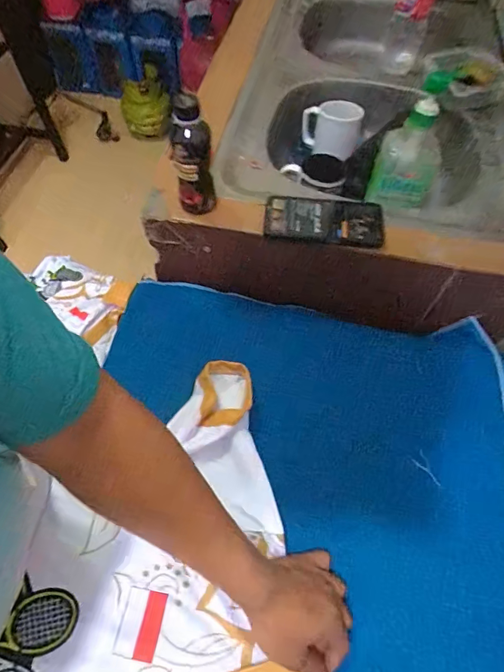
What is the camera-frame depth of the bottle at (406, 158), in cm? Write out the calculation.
Opposite edges: (427, 96), (394, 207)
True size across the view ≈ 18.4 cm
Size in the image = √((427 - 394)² + (207 - 96)²) = 116 px
Focal length ≈ 400 px
Depth = focal length × true size / size in the image = 400 × 18.4 / 116 = 63.4 cm
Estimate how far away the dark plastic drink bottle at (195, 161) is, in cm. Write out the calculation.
Opposite edges: (186, 92), (196, 215)
True size across the view ≈ 15.8 cm
Size in the image = √((196 - 186)² + (215 - 92)²) = 123 px
Depth = focal length × true size / size in the image = 400 × 15.8 / 123 = 51.4 cm
